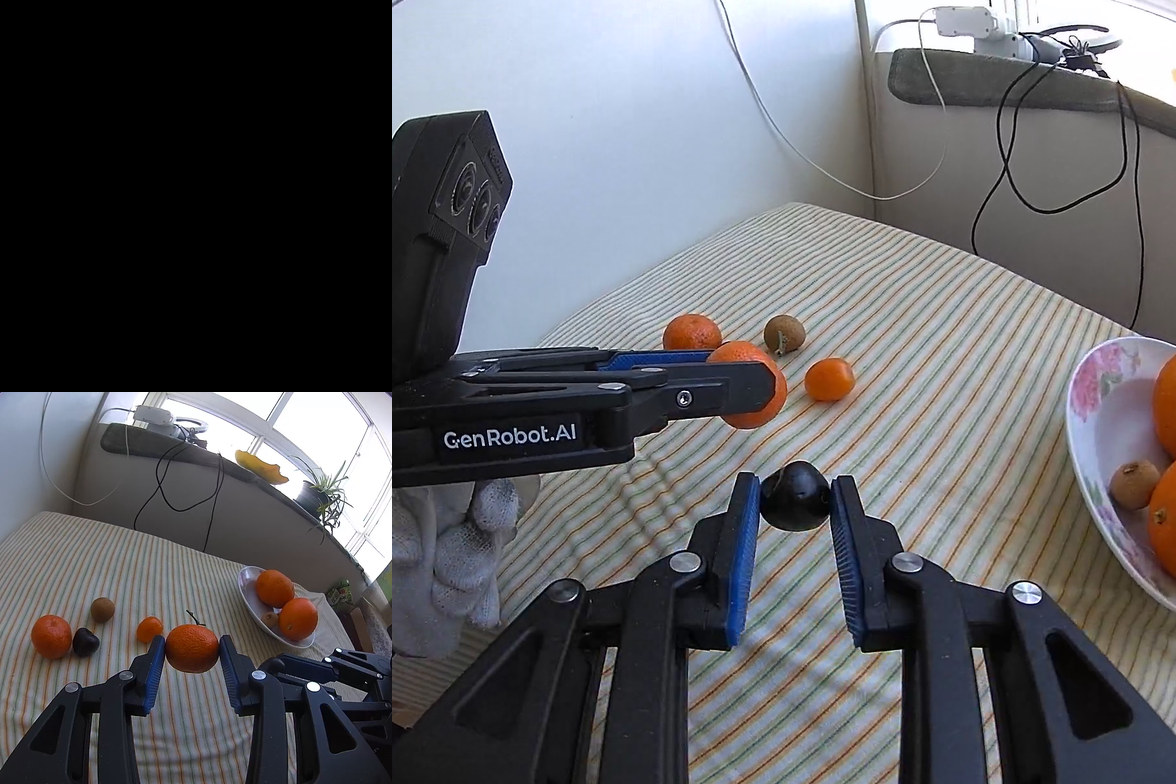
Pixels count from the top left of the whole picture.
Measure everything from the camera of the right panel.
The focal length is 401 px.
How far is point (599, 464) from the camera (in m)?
0.07
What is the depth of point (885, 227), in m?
0.37
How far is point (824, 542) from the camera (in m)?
0.17
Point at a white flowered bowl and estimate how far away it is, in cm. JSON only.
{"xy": [1085, 392], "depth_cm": 16.7}
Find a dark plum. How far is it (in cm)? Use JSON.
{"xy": [796, 502], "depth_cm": 11.0}
